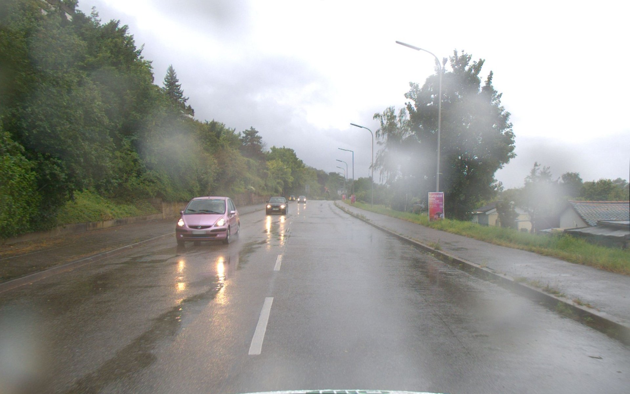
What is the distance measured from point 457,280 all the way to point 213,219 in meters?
9.73

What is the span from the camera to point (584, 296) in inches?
310

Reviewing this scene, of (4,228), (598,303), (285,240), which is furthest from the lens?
(285,240)

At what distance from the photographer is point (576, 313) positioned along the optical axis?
745 centimetres

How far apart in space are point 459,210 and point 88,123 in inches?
1350

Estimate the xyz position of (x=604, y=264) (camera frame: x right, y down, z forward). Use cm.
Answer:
(592, 140, 1102)

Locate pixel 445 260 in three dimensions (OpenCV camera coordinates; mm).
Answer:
(3352, 1692, 14193)

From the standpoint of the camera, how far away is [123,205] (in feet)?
89.3

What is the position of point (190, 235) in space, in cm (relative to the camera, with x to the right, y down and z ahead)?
(-427, 130, 1742)

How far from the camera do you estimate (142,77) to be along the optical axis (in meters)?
29.9

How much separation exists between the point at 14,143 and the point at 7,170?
3.71 feet

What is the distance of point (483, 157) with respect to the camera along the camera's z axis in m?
44.7

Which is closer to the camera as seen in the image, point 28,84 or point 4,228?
point 4,228

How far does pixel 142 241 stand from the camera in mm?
17118

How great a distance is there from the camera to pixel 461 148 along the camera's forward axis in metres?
41.8

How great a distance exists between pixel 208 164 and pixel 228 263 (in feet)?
80.5

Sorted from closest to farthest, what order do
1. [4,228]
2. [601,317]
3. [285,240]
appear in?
[601,317]
[4,228]
[285,240]

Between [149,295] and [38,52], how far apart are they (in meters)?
10.1

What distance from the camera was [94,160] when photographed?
16.6 metres

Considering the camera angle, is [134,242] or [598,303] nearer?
[598,303]

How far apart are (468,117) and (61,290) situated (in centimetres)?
3622

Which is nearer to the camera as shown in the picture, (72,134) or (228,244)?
(72,134)

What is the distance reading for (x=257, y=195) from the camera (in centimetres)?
7903
